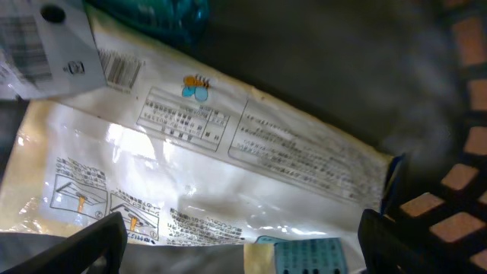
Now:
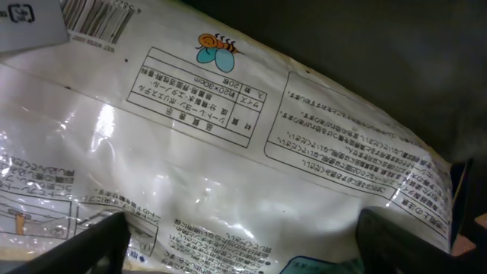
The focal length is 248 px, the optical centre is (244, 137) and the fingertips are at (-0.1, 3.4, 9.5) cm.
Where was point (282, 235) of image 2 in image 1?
[249, 218]
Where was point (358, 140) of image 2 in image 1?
[296, 146]
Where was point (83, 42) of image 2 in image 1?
[110, 88]
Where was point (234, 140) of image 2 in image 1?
[207, 146]
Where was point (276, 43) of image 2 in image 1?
[246, 74]
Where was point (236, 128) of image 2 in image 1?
[208, 138]
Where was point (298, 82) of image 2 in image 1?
[253, 107]
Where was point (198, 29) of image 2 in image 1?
[184, 72]
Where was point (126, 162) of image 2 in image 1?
[136, 165]
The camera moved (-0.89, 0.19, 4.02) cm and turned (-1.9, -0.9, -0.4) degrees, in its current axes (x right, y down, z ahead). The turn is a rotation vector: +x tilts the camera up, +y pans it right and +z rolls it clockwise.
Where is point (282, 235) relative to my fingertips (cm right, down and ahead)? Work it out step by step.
Match in image 1: (249, 218)
Lens distortion: small
Corrected for the turn = (249, 218) rotated by (1.9, 0.9, 0.4) degrees = (252, 209)
Shift in x = 252 - 282 = -30 px
Pixels from centre = 252 - 244 = 8 px
Depth = (focal length · move right - pixels from centre · move ahead) / shift = (248 · (-0.89) - 8 · 4.02) / (-30) = (-220.72 - 32.16) / (-30) = -252.88 / (-30) = 8.4 cm
Right of the camera = (x - centre x) · depth / focal length = (282 - 244) · 8.4 / 248 = 1.3 cm
Down from the camera = (y - centre y) · depth / focal length = (235 - 137) · 8.4 / 248 = 3.3 cm
From the fingertips = (right, down, depth) - fingertips = (1.3, 3.3, 8.4) - (-0.1, 3.4, 9.5) = (1.4, -0.1, -1.1) cm
Between the fingers? yes
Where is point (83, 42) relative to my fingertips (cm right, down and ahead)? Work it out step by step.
Match in image 1: (110, 88)
Lens distortion: small
Corrected for the turn = (110, 88) rotated by (1.9, 0.9, 0.4) degrees = (114, 79)
Shift in y = 79 - 42 = 37 px
Pixels from centre = 79 - 137 = -58 px
Depth = (focal length · move down - pixels from centre · move ahead) / shift = (248 · 0.19 - (-58) · 4.02) / 37 = (47.12 - (-233.16)) / 37 = 280.28 / 37 = 7.6 cm
Right of the camera = (x - centre x) · depth / focal length = (83 - 244) · 7.6 / 248 = -4.9 cm
Down from the camera = (y - centre y) · depth / focal length = (42 - 137) · 7.6 / 248 = -2.9 cm
From the fingertips = (right, down, depth) - fingertips = (-4.9, -2.9, 7.6) - (-0.1, 3.4, 9.5) = (-4.8, -6.3, -1.9) cm
Between the fingers? no
